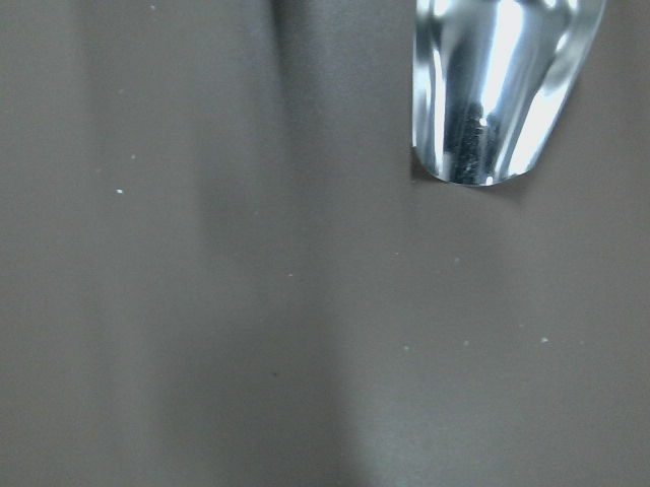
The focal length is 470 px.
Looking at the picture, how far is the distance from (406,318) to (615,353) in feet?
0.410

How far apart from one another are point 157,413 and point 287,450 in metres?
0.085

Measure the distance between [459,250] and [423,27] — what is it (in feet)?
0.424

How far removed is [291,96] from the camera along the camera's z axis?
0.291m

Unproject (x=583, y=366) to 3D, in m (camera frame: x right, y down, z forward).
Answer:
(0.153, 0.074, 0.279)

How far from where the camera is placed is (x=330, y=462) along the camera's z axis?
11.31 inches

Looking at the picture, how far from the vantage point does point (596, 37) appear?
28.1 cm

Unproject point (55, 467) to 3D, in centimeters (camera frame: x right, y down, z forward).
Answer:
(-17.2, 14.3, 29.6)

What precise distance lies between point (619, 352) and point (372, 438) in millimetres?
156

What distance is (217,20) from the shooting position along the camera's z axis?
0.294 meters

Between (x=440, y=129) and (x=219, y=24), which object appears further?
(x=219, y=24)

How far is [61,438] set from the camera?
0.296 m

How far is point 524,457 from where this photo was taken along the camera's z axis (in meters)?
0.281

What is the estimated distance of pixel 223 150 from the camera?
11.53 inches

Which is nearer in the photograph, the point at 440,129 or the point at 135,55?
the point at 440,129

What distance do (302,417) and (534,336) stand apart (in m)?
0.149

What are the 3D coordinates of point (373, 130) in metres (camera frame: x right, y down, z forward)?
(0.029, -0.069, 0.288)

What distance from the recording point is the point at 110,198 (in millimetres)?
297

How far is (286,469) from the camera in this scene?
28.9 cm

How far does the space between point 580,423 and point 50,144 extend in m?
0.370
